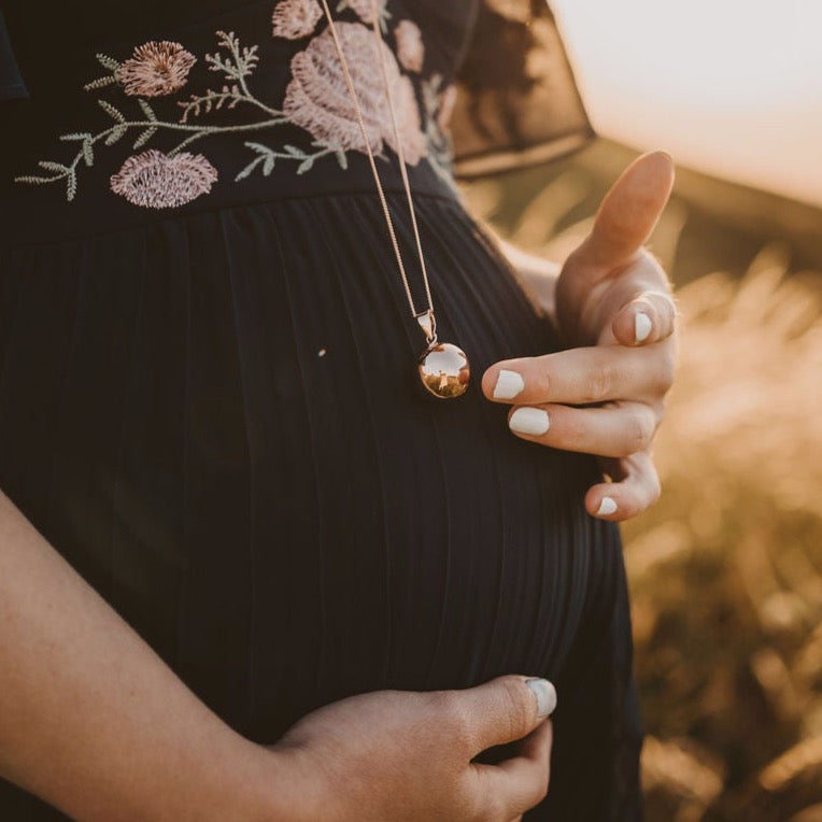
Input: What gripper opening do I need for the rose gold pendant @ (441, 363) in mm?
Output: 15
Input: What's the depth of the rose gold pendant @ (441, 363) in this frame in mm?
Output: 391
Input: The rose gold pendant @ (441, 363): how long in mm?
Output: 28
